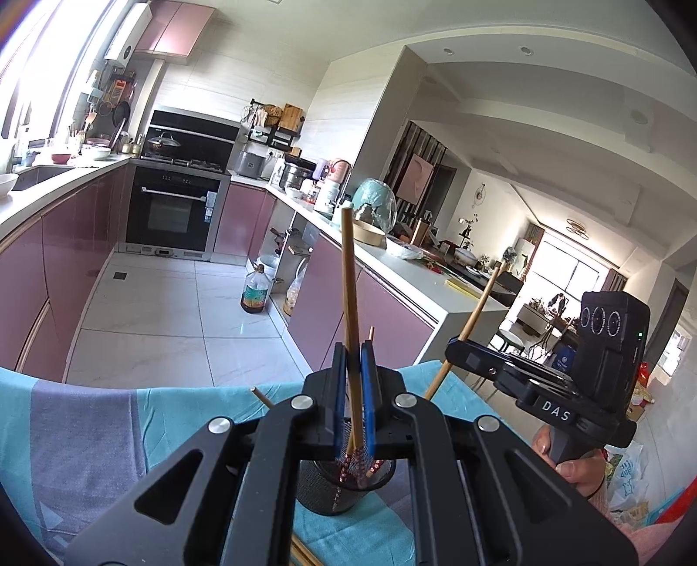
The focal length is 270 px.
Input: What's the length of the vector from the surface at <201, 390> to the surface at <374, 443> (feet)? Just the number.
Output: 1
Input: How far away does the surface at <561, 195> sit from the point where this was shot (feet)? Just the number.
Output: 10
Input: Find the real distance, not the image one, between the surface at <264, 213> and the surface at <561, 195>. Measure in feet. Just the number.
Output: 13
Input: What's farther from the viewpoint: the surface at <149, 272> or the surface at <264, 213>?
Output: surface at <264, 213>
Input: How far is the surface at <149, 272> away from the surface at <207, 401> (feet)? Just the number.
Output: 6
Input: I'd like the distance from the camera to the surface at <461, 171>. Measure in feet. Just the number.
Output: 14
Input: Find the distance between the surface at <201, 390> and the camera. Measure in feet. Just the number.
Output: 1
